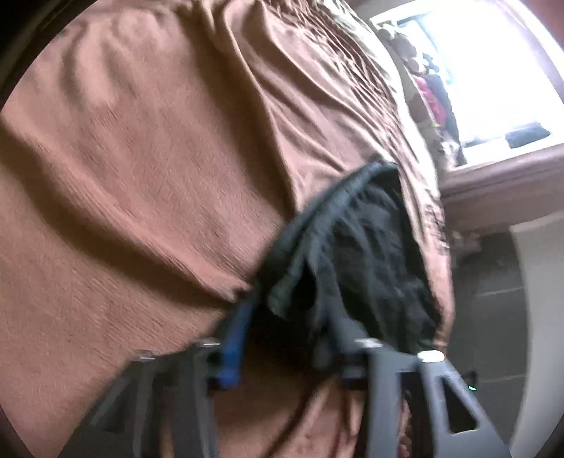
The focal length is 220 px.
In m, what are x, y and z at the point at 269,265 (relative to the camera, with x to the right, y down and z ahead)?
(-0.008, 0.012, 0.120)

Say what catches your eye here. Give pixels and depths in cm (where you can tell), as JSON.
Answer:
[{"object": "brown ledge", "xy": [504, 187]}, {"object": "pants", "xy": [356, 261], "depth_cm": 16.2}, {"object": "blanket", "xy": [159, 159], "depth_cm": 8.8}]

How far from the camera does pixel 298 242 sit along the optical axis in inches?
4.95

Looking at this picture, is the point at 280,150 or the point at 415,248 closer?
the point at 280,150

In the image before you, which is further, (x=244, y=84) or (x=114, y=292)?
(x=244, y=84)

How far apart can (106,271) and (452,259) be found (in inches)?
78.74

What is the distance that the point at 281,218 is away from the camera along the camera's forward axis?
143 millimetres

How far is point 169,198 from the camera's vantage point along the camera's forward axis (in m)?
0.090

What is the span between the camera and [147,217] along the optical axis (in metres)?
0.081

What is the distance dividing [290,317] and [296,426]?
0.287 feet

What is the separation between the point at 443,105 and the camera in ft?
3.305

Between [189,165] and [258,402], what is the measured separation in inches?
5.50

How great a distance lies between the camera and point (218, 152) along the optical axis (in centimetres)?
11.5

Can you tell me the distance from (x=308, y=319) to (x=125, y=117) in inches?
5.54

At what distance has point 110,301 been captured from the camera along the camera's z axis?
0.064 m

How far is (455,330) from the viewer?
1169mm

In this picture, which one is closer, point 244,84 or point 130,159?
point 130,159

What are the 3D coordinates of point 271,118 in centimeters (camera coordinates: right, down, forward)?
(-0.9, -9.4, 14.3)
